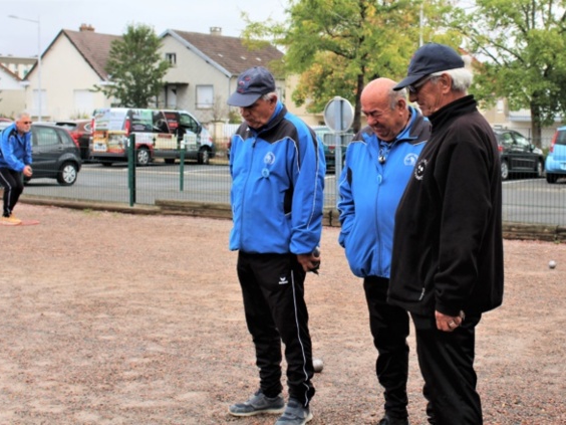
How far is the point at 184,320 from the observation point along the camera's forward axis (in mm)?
7831

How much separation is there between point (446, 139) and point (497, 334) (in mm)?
3963

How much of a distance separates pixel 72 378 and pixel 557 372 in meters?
3.23

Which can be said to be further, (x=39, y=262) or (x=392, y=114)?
(x=39, y=262)

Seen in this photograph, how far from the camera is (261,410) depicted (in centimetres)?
530

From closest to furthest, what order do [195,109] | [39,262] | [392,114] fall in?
[392,114] → [39,262] → [195,109]

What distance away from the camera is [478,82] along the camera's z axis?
39.2 m

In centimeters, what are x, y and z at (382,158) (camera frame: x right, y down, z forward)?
(53, -29, 482)

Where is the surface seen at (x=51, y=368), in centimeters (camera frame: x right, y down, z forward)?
(-158, 106, 624)

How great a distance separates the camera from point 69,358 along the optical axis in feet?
21.4

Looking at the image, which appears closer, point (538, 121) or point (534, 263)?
point (534, 263)

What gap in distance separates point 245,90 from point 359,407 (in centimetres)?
197

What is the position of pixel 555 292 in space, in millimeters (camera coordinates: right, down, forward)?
(2754, 812, 9198)

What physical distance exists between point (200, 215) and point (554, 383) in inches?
441

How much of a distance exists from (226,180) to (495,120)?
58707mm

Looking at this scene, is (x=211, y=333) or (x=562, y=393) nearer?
(x=562, y=393)

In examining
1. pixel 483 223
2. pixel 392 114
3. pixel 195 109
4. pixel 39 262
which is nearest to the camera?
pixel 483 223

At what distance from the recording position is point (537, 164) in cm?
2197

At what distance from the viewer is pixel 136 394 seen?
5640 millimetres

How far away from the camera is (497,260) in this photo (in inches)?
150

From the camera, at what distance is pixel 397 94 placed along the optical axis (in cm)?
477

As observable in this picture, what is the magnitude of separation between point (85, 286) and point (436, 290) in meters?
6.41

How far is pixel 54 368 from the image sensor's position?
6243 mm
